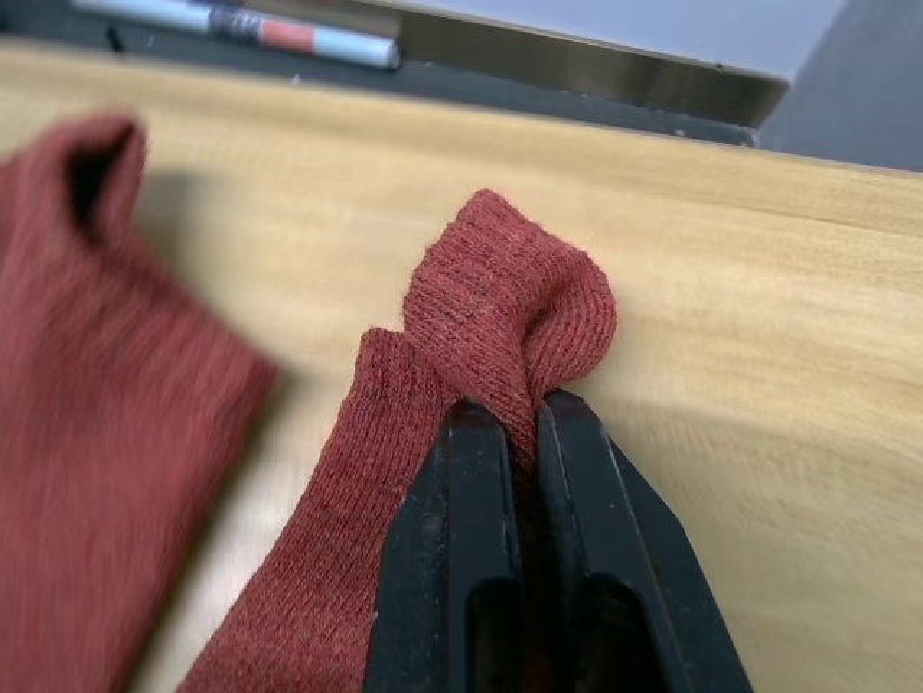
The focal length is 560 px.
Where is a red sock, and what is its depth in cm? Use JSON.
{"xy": [130, 393], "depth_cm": 10.4}
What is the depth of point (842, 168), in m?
0.134
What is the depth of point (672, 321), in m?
0.118
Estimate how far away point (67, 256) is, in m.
0.104
